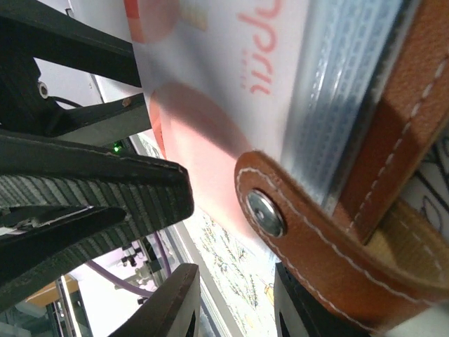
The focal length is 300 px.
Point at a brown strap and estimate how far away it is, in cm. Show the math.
Pixel: (377, 281)
Endpoints: (268, 157), (421, 310)
Span in pixels = sqrt((421 - 268)^2 + (310 - 157)^2) = 216 px
Actual span ≈ 3.1 cm
Distance = focal length * actual span / span in pixels = 300 * 3.1 / 216 = 4.3 cm
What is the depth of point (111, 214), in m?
0.072
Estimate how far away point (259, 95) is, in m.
0.063
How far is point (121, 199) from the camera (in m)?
0.064
